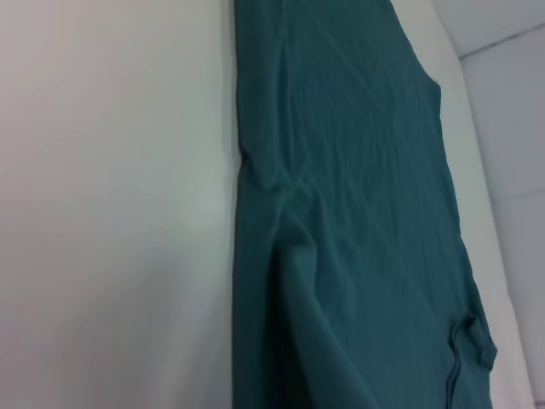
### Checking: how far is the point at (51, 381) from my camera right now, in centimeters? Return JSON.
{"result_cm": 15.2}

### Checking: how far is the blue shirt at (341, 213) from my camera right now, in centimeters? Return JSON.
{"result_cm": 34.9}

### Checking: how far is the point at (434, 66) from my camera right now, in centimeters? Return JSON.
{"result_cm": 87.6}

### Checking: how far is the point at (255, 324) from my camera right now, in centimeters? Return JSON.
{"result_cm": 23.3}

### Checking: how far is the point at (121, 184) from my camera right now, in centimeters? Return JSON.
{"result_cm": 19.6}

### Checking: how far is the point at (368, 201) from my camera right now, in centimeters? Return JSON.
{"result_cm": 40.9}

